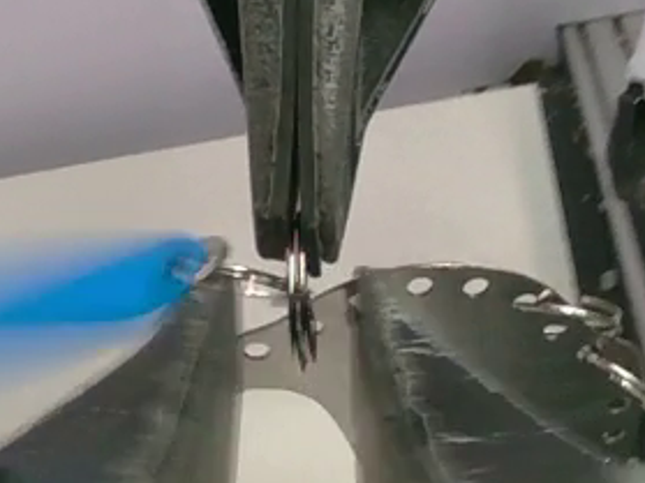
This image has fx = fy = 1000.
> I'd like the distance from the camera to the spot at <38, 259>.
I'd say 805 millimetres.
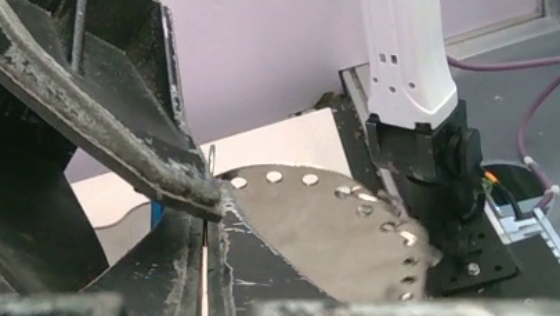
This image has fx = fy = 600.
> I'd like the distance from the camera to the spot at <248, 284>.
I'd say 84 millimetres.
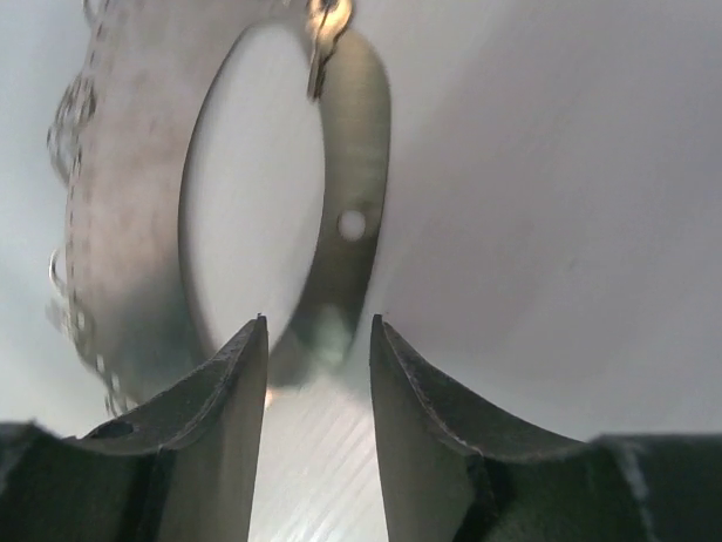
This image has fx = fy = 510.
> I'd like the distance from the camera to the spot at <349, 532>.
I'd say 165 millimetres.
